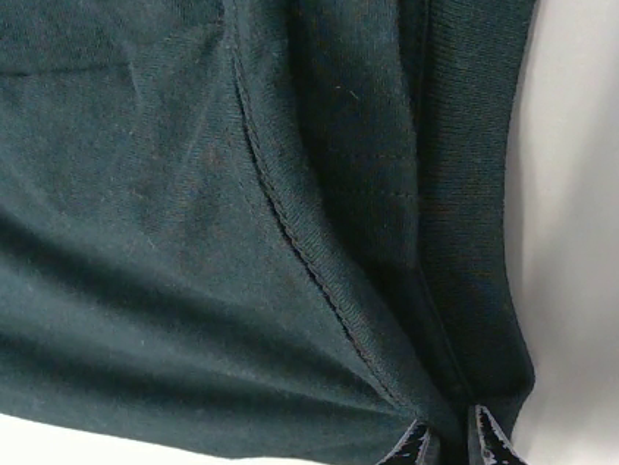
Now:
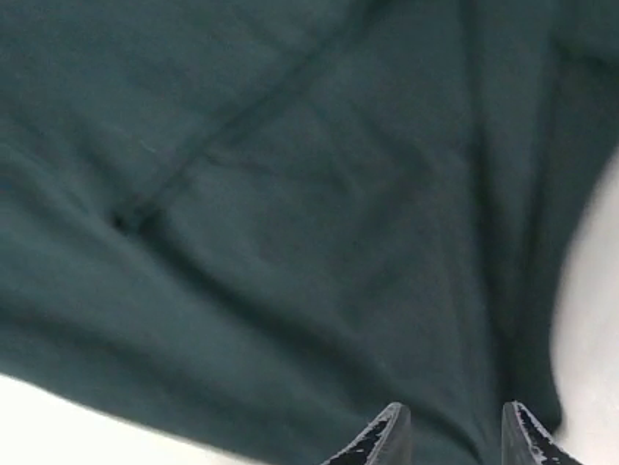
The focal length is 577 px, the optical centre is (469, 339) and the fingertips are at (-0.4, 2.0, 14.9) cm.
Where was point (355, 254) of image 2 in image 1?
[159, 187]
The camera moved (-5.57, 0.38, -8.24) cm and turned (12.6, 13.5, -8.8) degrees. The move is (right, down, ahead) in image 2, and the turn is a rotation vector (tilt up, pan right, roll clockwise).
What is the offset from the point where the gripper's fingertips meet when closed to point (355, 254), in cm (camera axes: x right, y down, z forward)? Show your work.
Match in image 1: (159, 187)
Lens distortion: small
Corrected for the turn = (159, 187) rotated by (-12.6, -13.5, 8.8) degrees = (-2, 242)
Shift in x = -2 - 355 = -357 px
Pixels from centre = -2 - 469 = -471 px
Depth = (focal length · move right - pixels from centre · move ahead) / shift = (577 · (-5.57) - (-471) · (-8.24)) / (-357) = (-3213.89 - 3881.04) / (-357) = -7094.93 / (-357) = 19.9 cm
Right of the camera = (x - centre x) · depth / focal length = (355 - 469) · 19.9 / 577 = -3.9 cm
Down from the camera = (y - centre y) · depth / focal length = (254 - 339) · 19.9 / 577 = -2.9 cm
From the fingertips = (right, down, depth) - fingertips = (-3.9, -2.9, 19.9) - (-0.4, 2.0, 14.9) = (-3.5, -4.9, 5.0) cm
Between the fingers? no
